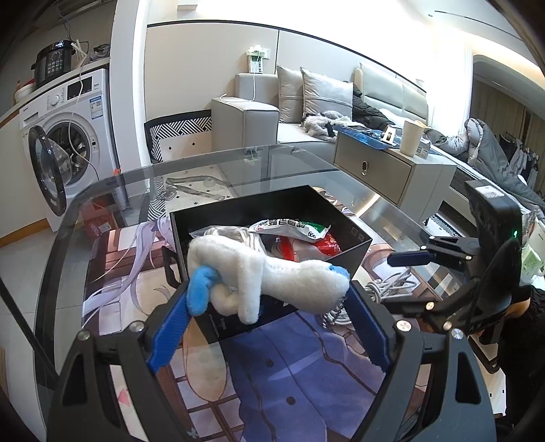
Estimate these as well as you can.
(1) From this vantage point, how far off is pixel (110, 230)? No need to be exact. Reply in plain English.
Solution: From where the picture was taken, pixel (110, 230) is about 276 mm away.
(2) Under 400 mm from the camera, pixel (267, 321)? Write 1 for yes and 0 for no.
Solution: 1
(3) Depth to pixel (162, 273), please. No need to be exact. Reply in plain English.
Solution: The z-distance from the camera to pixel (162, 273) is 227 mm.
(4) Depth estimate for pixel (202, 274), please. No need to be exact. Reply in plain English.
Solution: Measured from the camera, pixel (202, 274) is 103 mm away.
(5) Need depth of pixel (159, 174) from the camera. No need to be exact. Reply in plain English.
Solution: Pixel (159, 174) sits 477 mm from the camera.
